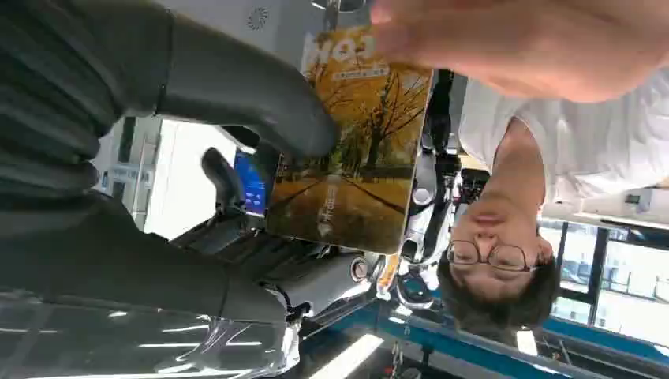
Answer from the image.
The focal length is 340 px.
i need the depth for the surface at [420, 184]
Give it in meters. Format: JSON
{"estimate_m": 1.694}
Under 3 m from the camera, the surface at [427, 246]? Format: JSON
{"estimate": true}
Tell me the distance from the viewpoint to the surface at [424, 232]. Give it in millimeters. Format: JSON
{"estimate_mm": 1744}
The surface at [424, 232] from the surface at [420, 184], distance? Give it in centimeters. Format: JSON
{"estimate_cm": 25.2}
